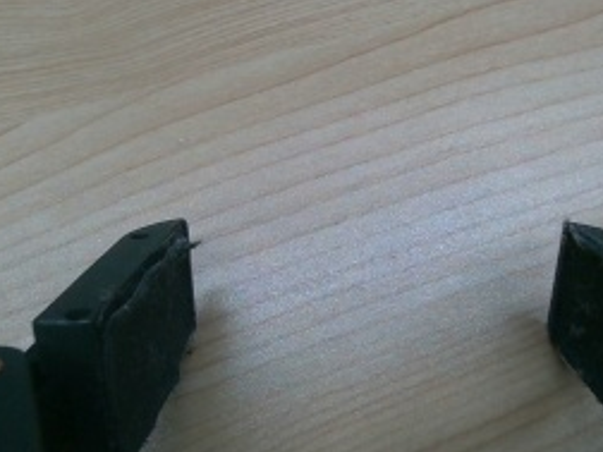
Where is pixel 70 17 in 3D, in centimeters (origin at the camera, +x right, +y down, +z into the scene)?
(-6.7, -6.1, 15.3)

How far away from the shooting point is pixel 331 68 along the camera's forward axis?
14.3 centimetres

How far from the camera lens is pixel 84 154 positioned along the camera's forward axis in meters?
0.130

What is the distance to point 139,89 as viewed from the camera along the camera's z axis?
140 millimetres

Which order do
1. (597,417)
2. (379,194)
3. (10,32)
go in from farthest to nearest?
(10,32)
(379,194)
(597,417)

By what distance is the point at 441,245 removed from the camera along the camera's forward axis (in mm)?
118

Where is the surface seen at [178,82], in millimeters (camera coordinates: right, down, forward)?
(-33, -39, 141)

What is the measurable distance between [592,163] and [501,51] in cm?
4.2

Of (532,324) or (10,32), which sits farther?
(10,32)

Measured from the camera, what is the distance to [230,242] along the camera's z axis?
0.119 m

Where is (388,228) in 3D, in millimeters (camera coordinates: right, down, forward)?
(20, 1, 119)

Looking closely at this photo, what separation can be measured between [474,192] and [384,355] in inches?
1.80

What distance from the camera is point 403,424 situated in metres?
0.101

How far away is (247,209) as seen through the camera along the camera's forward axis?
0.122 meters

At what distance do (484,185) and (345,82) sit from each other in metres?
0.046

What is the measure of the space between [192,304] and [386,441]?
0.046 meters

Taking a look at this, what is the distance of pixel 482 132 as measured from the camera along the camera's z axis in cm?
13.1

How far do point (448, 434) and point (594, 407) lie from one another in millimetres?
31

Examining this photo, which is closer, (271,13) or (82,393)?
(82,393)

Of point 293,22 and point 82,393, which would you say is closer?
point 82,393

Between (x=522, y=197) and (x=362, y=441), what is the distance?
6.8cm

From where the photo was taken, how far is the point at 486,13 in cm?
15.3

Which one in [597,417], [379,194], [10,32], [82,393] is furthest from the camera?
[10,32]
